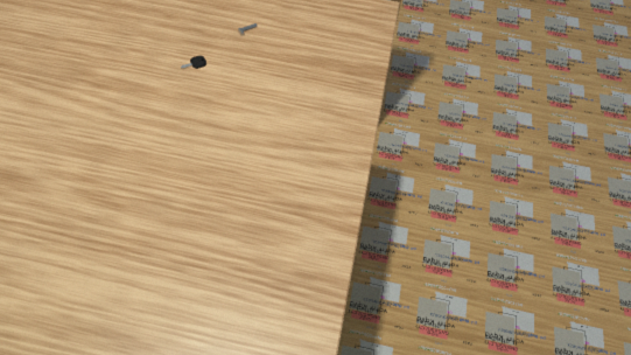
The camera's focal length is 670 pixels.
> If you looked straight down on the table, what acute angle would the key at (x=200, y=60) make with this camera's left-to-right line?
29 degrees
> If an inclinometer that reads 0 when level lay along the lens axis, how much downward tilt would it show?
55 degrees
